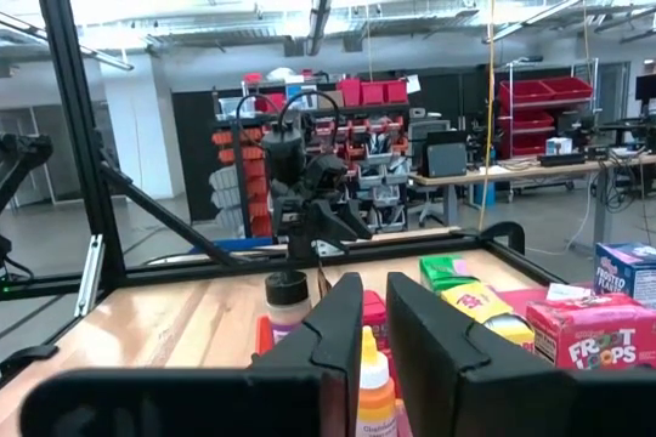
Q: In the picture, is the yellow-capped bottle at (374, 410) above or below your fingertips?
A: below
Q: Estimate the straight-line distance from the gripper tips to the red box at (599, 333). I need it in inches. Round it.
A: 9
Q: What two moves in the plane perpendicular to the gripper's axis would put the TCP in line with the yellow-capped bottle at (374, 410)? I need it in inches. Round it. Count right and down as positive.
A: 1, 6
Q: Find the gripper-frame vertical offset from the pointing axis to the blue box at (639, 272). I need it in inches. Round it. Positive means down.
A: 4
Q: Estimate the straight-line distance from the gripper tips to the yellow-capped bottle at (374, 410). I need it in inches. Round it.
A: 8
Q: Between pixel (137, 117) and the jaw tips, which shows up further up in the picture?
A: pixel (137, 117)
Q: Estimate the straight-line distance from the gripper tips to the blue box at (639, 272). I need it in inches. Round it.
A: 14
